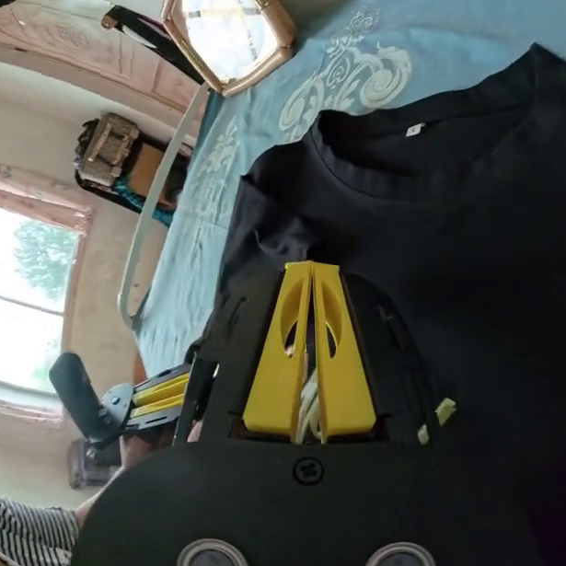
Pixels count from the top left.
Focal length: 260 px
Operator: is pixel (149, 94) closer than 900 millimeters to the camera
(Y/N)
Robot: N.
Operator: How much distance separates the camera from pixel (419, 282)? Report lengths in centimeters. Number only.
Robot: 17.6
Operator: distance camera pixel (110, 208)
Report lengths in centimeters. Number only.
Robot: 266.7
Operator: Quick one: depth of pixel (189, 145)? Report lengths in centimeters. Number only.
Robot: 195.6
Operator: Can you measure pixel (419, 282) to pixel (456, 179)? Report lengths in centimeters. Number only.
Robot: 8.7
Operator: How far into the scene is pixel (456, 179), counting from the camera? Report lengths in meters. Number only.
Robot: 0.160
